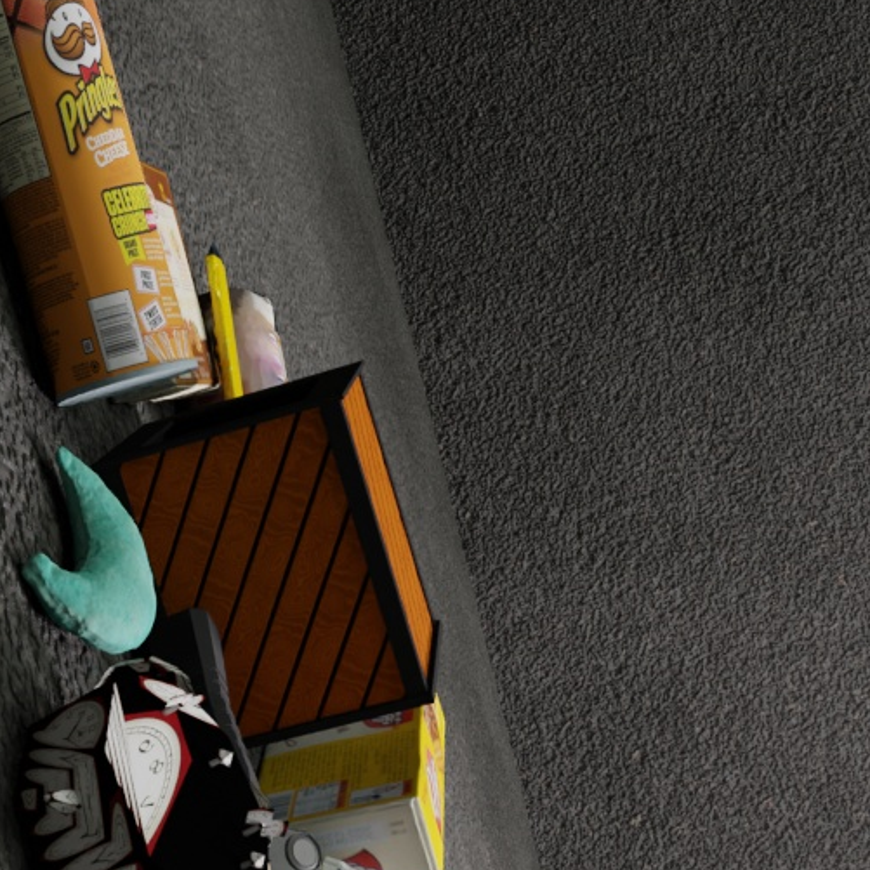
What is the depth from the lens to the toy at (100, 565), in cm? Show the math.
Edges: (57, 448), (121, 654)
True size across the line of sight ≈ 10.2 cm
Apparent size = sqrt((121 - 57)^2 + (654 - 448)^2) = 216 px
Focal length ≈ 1590 px
Distance = focal length * true size / apparent size = 1590 * 10.2 / 216 = 75.1 cm
